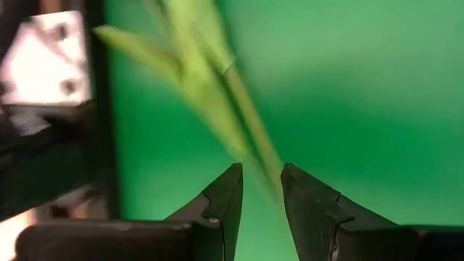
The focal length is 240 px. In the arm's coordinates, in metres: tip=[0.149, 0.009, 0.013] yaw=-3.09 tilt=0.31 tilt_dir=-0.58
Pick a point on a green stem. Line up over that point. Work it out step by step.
Green stem: pixel (250, 127)
Where the gripper would land: (265, 154)
Offset right in the image: about -0.009 m
Offset up in the image: about 0.015 m
Image right, in the arm's axes = (cos(yaw), sin(yaw)) = (cos(-3.09), sin(-3.09)) = (-0.999, -0.052)
Image up, in the arm's axes = (-sin(yaw), cos(yaw)) = (0.052, -0.999)
Move = offset right * image right + offset up * image up = -0.009 * (-0.999, -0.052) + 0.015 * (0.052, -0.999) = (0.010, -0.015) m
Target = tip + move = (0.149, 0.009) + (0.010, -0.015) = (0.159, -0.006) m
Length of the move = sqrt(0.010^2 + (-0.015)^2) = 0.018 m
Already lined up (within 0.02 m)? 0.018 < 0.02, so yes
